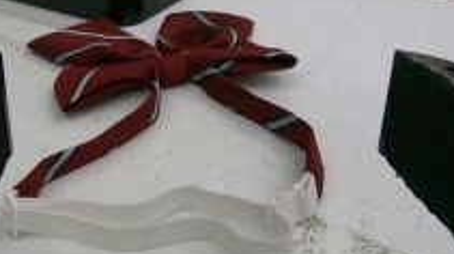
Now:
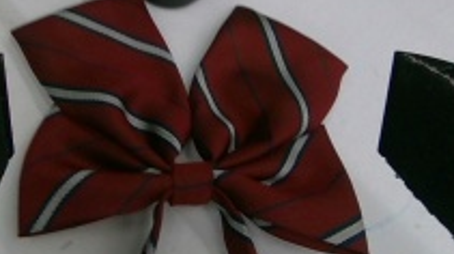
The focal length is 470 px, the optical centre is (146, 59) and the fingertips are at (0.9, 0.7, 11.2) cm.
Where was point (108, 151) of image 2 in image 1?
[110, 65]
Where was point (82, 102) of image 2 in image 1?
[85, 51]
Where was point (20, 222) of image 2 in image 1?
[60, 103]
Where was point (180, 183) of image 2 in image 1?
[164, 61]
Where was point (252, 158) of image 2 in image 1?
[206, 47]
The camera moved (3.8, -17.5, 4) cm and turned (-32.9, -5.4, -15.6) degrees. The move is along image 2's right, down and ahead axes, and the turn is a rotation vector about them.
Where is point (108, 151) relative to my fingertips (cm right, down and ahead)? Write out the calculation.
Same point in image 1: (110, 65)
Lens distortion: small
Corrected for the turn = (110, 65) rotated by (32.9, 5.4, 15.6) degrees = (194, -238)
Parallax in y = -238 - 151 = -389 px
Pixels from centre = -238 - 59 = -297 px
Depth = (focal length × move down - pixels from centre × move ahead) / parallax = (470 × (-17.5) - (-297) × 4) / (-389) = (-8225 - (-1188)) / (-389) = -7037 / (-389) = 18.1 cm
Right of the camera = (x - centre x) × depth / focal length = (108 - 146) × 18.1 / 470 = -1.5 cm
Down from the camera = (y - centre y) × depth / focal length = (151 - 59) × 18.1 / 470 = 3.5 cm
From the fingertips = (right, down, depth) - fingertips = (-1.5, 3.5, 18.1) - (0.9, 0.7, 11.2) = (-2.4, 2.8, 6.9) cm
Would closing now pinch that exact spot? no
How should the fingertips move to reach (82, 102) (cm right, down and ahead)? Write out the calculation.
Same point in image 1: (85, 51)
Lens distortion: small
Corrected for the turn = (85, 51) rotated by (32.9, 5.4, 15.6) degrees = (170, -266)
Parallax in y = -266 - 102 = -368 px
Pixels from centre = -266 - 59 = -325 px
Depth = (focal length × move down - pixels from centre × move ahead) / parallax = (470 × (-17.5) - (-325) × 4) / (-368) = (-8225 - (-1300)) / (-368) = -6925 / (-368) = 18.8 cm
Right of the camera = (x - centre x) × depth / focal length = (82 - 146) × 18.8 / 470 = -2.6 cm
Down from the camera = (y - centre y) × depth / focal length = (102 - 59) × 18.8 / 470 = 1.7 cm
From the fingertips = (right, down, depth) - fingertips = (-2.6, 1.7, 18.8) - (0.9, 0.7, 11.2) = (-3.5, 1.0, 7.6) cm
Would closing now pinch that exact spot? no
